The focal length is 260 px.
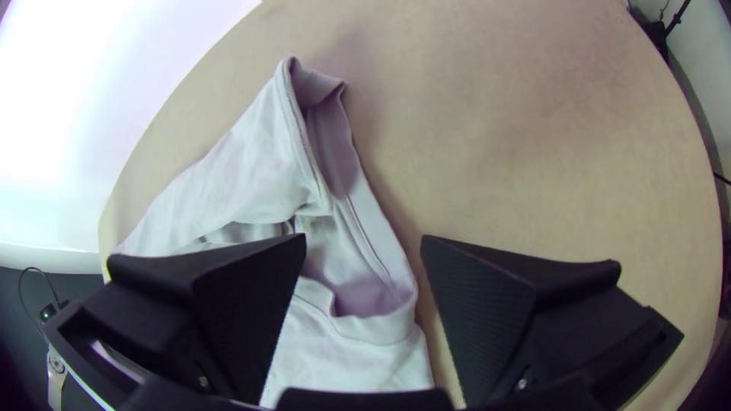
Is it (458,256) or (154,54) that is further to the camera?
(154,54)

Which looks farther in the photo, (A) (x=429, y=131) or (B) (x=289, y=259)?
(A) (x=429, y=131)

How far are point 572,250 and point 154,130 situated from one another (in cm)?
53.5

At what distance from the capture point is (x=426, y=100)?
0.17m

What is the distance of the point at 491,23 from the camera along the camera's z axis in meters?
0.16

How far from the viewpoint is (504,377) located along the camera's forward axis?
0.161ft

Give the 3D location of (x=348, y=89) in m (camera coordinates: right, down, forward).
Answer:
(-0.012, -0.064, 0.191)

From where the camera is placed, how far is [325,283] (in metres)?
0.17

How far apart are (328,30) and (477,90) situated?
0.462ft

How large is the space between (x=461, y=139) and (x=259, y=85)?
0.628ft

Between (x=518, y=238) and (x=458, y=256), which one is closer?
(x=458, y=256)

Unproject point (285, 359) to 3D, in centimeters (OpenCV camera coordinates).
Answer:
(-6.8, 16.0, 17.6)

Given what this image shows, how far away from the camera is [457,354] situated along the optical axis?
0.08 m

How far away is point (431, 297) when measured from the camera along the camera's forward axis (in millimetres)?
145

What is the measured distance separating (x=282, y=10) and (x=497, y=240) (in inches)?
11.87

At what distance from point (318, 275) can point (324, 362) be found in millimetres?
75

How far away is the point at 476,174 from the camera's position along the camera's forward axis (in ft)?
0.49

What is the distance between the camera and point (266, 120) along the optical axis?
0.16 meters

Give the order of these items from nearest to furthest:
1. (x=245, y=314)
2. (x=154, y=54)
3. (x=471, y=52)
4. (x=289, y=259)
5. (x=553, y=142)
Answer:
(x=245, y=314) < (x=289, y=259) < (x=553, y=142) < (x=471, y=52) < (x=154, y=54)

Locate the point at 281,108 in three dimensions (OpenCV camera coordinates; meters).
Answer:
(-0.050, -0.040, 0.151)

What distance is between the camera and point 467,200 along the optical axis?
0.485 feet

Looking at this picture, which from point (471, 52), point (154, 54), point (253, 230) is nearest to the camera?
point (471, 52)

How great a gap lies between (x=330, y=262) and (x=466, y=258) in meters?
0.12
